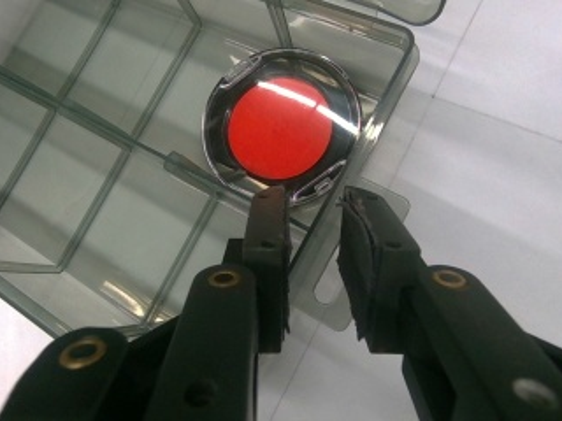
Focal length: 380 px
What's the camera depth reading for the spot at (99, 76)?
about 17.9 cm
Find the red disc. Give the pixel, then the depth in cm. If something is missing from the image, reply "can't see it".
(281, 128), 14.2 cm
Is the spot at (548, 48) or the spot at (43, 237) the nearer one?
the spot at (548, 48)
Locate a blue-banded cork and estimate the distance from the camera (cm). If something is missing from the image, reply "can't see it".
can't see it
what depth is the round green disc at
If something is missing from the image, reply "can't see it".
can't see it
